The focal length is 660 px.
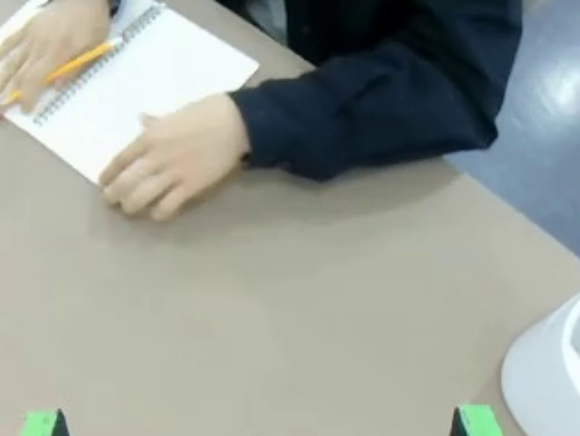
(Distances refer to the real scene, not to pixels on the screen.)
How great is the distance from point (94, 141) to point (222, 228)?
0.162 m

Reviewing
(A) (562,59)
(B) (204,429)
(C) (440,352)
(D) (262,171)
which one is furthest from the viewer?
(A) (562,59)

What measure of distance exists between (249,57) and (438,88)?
0.210 m

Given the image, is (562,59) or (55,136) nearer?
(55,136)

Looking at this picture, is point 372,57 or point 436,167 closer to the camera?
point 372,57

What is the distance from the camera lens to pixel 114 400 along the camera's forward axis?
0.553m

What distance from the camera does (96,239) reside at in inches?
24.03

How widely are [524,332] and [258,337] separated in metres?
0.251

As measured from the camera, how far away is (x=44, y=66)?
641 mm

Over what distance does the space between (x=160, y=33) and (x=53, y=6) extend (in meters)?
0.121

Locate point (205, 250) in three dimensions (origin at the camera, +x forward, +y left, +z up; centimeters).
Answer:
(61.3, 7.8, -2.9)

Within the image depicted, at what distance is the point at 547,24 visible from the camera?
1.930 m

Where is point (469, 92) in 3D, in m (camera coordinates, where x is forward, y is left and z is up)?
(0.620, -0.171, 0.122)

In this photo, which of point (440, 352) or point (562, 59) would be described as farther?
point (562, 59)

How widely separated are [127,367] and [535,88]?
1.601m

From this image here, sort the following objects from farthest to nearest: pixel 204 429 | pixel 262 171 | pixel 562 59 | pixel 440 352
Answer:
pixel 562 59, pixel 262 171, pixel 440 352, pixel 204 429

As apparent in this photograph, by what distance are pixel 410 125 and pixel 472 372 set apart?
0.234m

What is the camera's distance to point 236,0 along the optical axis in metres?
0.887

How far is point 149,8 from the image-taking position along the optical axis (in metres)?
0.722

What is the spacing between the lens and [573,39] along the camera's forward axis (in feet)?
6.301

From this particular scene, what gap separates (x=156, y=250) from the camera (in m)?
0.610

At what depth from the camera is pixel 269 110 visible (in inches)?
22.95

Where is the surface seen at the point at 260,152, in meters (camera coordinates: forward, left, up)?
(0.588, 0.026, 0.058)
